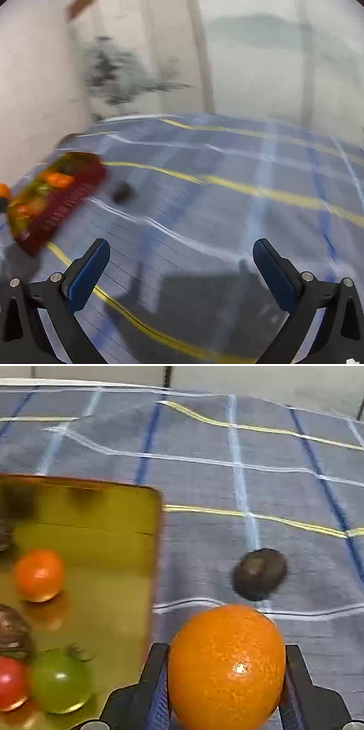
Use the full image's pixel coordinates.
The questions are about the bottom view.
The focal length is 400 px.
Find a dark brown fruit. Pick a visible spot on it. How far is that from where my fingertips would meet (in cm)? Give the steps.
Where the fingertips would meet: at (222, 655), depth ≈ 13.1 cm
Dark brown fruit: at (258, 570), depth ≈ 29.0 cm
Forward = object depth − fingertip depth = 29.0 − 13.1 = 15.9 cm
Right of the fingertips ≈ 2.6 cm
Down from the fingertips ≈ -2.1 cm
Straight-line distance = √(forward² + right² + down²) = √(15.9² + 2.6² + (-2.1)²) = 16.2 cm
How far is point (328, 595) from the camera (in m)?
0.31
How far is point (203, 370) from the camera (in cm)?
88.3
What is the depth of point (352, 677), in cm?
25.7
